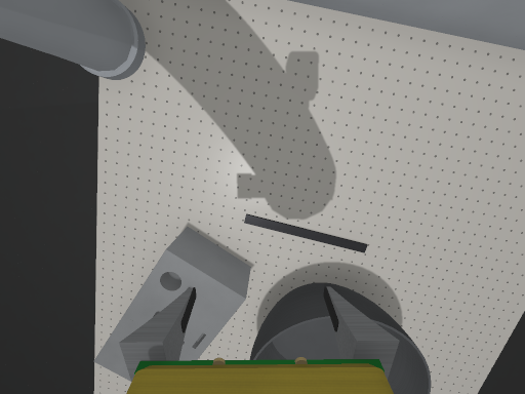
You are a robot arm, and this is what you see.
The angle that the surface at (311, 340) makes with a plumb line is 90°.
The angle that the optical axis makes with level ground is 75°.
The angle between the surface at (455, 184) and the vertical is 90°.
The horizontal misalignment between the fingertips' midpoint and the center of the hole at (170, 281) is 14 centimeters.
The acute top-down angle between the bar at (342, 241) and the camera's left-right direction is 14°.
